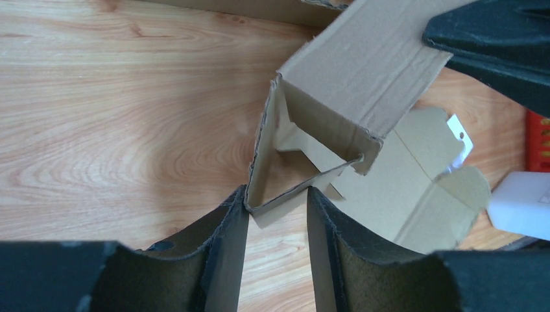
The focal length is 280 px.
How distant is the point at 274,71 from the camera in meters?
0.228

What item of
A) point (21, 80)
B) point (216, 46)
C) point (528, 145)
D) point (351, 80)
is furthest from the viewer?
point (528, 145)

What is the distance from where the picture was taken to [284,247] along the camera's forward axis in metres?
0.233

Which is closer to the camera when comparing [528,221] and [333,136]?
[333,136]

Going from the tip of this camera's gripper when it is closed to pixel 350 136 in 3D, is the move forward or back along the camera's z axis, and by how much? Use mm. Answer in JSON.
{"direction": "back", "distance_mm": 24}

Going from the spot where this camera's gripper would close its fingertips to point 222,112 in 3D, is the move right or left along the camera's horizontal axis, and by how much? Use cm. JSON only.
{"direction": "left", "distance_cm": 4.2}

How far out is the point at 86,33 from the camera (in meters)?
0.174

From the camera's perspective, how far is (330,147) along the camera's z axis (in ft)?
0.478

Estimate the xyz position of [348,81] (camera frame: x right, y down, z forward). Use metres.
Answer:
(0.031, -0.035, 0.126)

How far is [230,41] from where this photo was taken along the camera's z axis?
0.696ft

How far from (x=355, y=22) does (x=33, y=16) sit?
0.184 metres

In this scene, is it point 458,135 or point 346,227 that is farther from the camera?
point 458,135

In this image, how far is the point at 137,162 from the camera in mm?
187

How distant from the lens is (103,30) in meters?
0.178

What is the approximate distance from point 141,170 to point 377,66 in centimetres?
15.8

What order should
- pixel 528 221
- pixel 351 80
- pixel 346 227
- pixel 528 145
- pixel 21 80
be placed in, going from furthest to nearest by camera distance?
pixel 528 145
pixel 528 221
pixel 21 80
pixel 351 80
pixel 346 227

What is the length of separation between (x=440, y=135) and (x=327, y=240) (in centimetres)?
28.0

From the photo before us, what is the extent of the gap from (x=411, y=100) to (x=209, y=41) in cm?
15.2

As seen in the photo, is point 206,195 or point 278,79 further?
point 206,195

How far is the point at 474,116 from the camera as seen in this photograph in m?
0.339

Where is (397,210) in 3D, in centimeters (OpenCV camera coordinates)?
(11.9, 5.2, 28.3)

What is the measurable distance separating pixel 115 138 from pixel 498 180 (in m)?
0.433

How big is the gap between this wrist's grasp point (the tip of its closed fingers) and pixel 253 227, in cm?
8.3

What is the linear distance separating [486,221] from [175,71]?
0.396 meters

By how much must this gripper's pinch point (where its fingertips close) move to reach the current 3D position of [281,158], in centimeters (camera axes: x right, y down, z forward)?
(0.2, -1.8, 8.2)

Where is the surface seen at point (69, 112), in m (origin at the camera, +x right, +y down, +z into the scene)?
(-0.130, -0.029, 0.170)

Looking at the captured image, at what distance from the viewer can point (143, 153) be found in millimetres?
188
